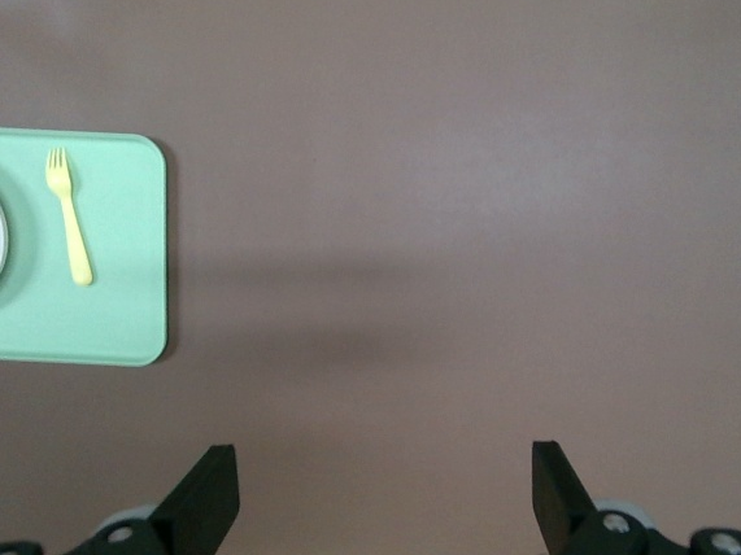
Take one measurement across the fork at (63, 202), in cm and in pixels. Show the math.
True size ≈ 15.9 cm
Opposite edges: (52, 149), (82, 286)
Size in pixels = √((82 − 52)² + (286 − 149)²) = 140 px
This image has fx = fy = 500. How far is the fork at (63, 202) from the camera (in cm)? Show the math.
Distance = focal length × true size / size in pixels = 500 × 15.9 / 140 = 56.8 cm
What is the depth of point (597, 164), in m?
0.559
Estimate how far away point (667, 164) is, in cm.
55.7
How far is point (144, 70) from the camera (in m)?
0.556
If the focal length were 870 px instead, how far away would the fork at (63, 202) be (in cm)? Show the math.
Distance = focal length × true size / size in pixels = 870 × 15.9 / 140 = 98.8 cm
